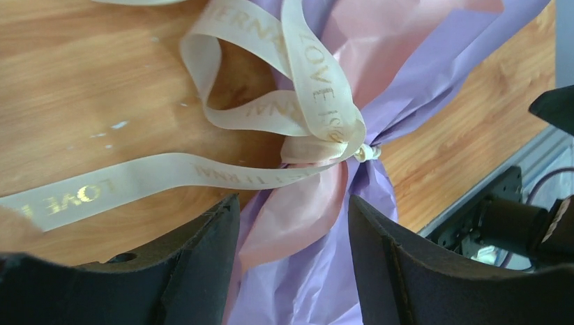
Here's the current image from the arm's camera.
How far is the spot at (x=324, y=173) from me, looking through this camera? Answer in a sentence. From the lens, the spot at (x=324, y=173) is about 17.1 cm away.
How far is the spot at (x=145, y=267) from me, looking through this camera? Answer in a sentence. From the lens, the spot at (x=145, y=267) is about 6.2 cm away.
How far is the spot at (x=183, y=172) from me, looking through this camera? Answer in a sentence. From the lens, the spot at (x=183, y=172) is about 19.4 cm away.
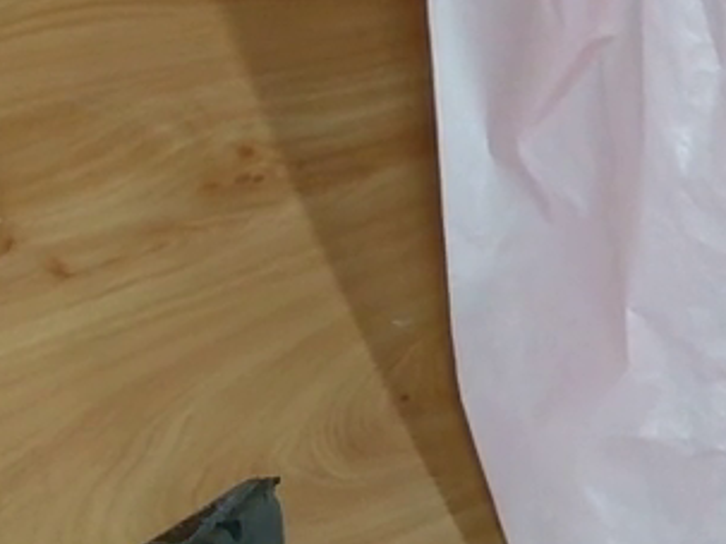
How far is the spot at (x=571, y=425) from me, looking through this camera? Answer in a sentence. From the lens, the spot at (x=571, y=425) is about 35.7 cm away.
How far is the spot at (x=501, y=248) from me, looking through this camera? Answer in a sentence. From the lens, the spot at (x=501, y=248) is about 32.8 cm away.
How far is the spot at (x=34, y=427) from me, looking through this camera? Answer in a sentence. From the lens, the spot at (x=34, y=427) is about 35.0 cm away.
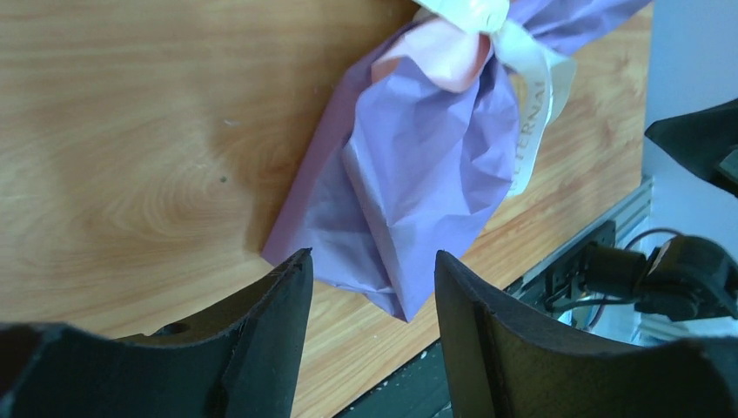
How far is the spot at (x=313, y=48) from me, looking through this camera? Answer in a sentence. From the lens, the spot at (x=313, y=48) is about 20.6 cm away.
How far is the spot at (x=701, y=218) from me, looking through this camera? Answer in a sentence. From the lens, the spot at (x=701, y=218) is about 63.9 cm away.
How far is the spot at (x=503, y=243) from me, looking through this camera? Answer in a sentence. From the lens, the spot at (x=503, y=243) is about 36.6 cm away.
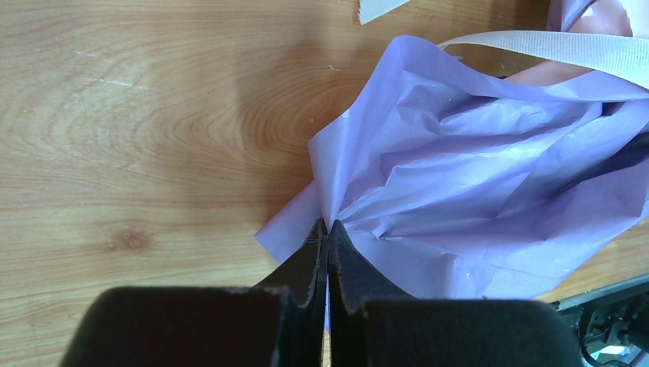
How far is the spot at (x=569, y=115) from me, looking through this camera? Answer in a sentence. From the lens, the spot at (x=569, y=115) is about 17.0 cm away.
How far is the spot at (x=60, y=228) from me, looking through this camera? Answer in a sentence. From the lens, the spot at (x=60, y=228) is about 13.7 cm away.
How far is the spot at (x=318, y=239) from me, looking through this camera? Answer in a sentence. From the lens, the spot at (x=318, y=239) is about 11.4 cm away.
